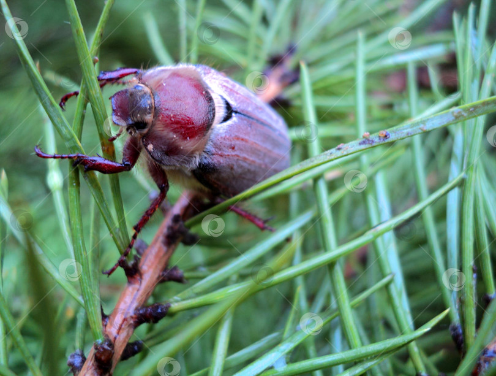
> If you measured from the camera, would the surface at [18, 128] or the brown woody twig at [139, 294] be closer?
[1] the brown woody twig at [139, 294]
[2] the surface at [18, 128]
1
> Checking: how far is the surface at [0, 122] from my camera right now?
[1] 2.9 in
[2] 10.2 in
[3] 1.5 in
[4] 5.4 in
1
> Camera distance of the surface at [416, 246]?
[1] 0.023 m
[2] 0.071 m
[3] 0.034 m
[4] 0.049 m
2
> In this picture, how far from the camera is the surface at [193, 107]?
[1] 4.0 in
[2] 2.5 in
2
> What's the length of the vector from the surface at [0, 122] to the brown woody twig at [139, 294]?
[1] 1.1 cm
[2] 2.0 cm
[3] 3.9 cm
3
